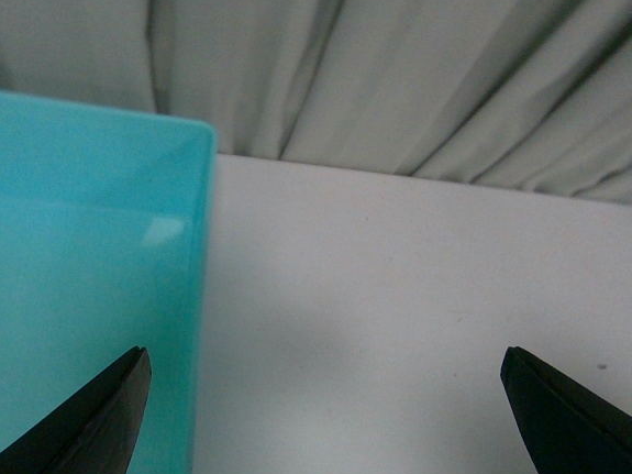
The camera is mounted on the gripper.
1. Give me the range from the camera to the turquoise box at x=62, y=264. Round it.
about 34 centimeters
2. distance left right from fingers to the turquoise box at x=62, y=264? Round it.
18 centimeters to the left
